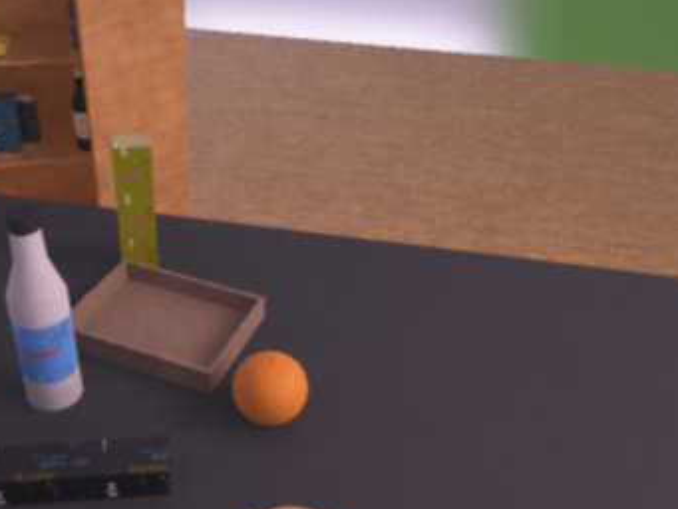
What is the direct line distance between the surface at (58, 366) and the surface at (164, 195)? My estimate is 1468mm.
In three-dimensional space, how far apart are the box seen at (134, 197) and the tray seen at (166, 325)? ~175mm
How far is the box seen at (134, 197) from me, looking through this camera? Maybe 926mm.
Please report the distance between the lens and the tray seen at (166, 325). The depth is 888mm.
